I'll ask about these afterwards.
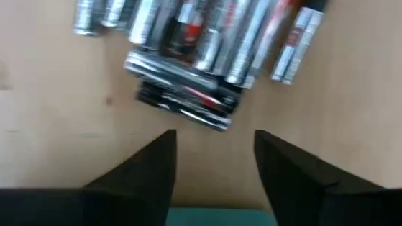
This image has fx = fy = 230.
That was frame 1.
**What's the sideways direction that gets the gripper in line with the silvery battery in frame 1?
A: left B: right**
A

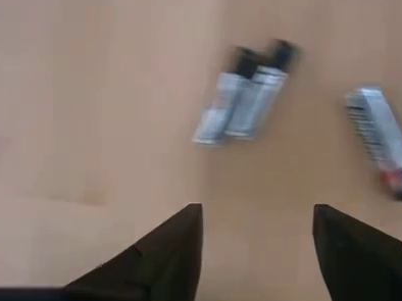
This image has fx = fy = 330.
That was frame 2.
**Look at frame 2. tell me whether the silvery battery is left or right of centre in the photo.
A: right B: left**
A

